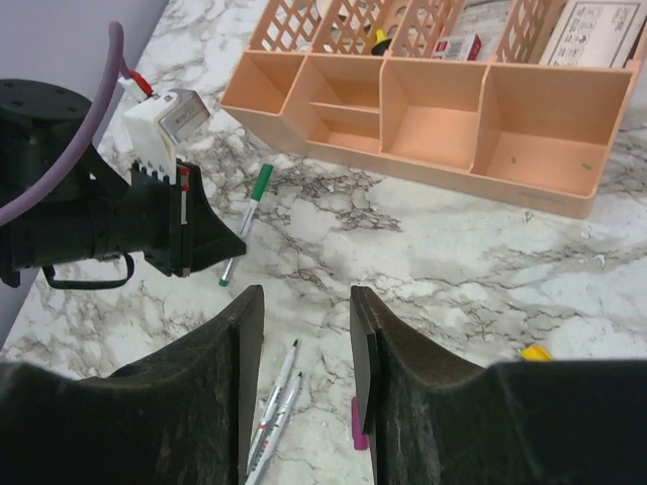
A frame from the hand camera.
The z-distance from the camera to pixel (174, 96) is 30.1 cm.
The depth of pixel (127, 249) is 31.5 cm.
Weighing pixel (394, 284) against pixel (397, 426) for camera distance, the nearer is pixel (397, 426).
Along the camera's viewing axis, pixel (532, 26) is 32.0 cm out.
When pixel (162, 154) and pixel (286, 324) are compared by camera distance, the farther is pixel (286, 324).
